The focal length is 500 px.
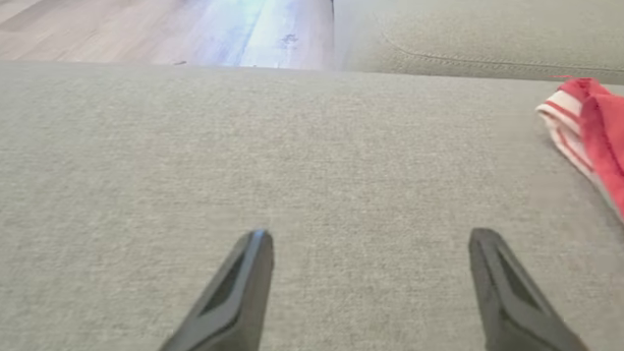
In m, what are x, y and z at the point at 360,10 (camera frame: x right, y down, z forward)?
(0.072, -0.239, 0.731)

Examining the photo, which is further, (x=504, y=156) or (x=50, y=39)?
(x=50, y=39)

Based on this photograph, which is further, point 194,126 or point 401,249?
point 194,126

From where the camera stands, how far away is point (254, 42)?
1.528m

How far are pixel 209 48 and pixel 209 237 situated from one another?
53.23 inches

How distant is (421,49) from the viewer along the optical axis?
55.5 cm

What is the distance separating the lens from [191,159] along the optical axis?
0.250 m

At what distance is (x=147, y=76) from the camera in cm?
35.7

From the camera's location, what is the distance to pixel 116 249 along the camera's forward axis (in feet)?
0.645

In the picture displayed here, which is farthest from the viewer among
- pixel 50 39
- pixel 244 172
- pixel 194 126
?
pixel 50 39

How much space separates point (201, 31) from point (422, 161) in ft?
4.810

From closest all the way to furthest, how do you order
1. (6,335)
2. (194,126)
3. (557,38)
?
(6,335)
(194,126)
(557,38)

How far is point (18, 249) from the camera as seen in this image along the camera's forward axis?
0.198 m

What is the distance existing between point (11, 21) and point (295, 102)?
1.591 m

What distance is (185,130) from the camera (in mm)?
275

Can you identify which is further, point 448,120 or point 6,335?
point 448,120

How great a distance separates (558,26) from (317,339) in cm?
56.4

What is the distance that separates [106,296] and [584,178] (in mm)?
221

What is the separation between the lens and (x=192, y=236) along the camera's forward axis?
0.202 meters

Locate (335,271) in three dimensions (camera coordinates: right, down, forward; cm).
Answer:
(0.9, 3.6, 18.6)

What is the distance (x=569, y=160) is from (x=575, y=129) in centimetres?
1.7

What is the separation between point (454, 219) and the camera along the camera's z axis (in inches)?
8.29

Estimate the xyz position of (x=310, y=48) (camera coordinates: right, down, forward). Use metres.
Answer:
(0.001, -0.376, 1.504)
